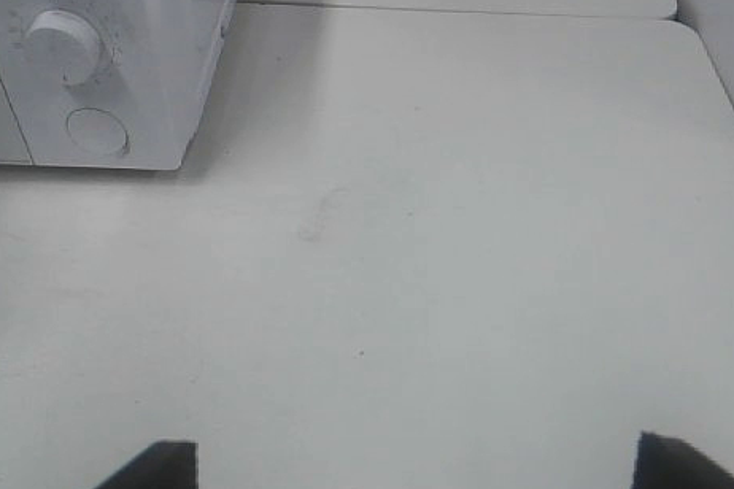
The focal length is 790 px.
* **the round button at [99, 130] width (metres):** 0.036
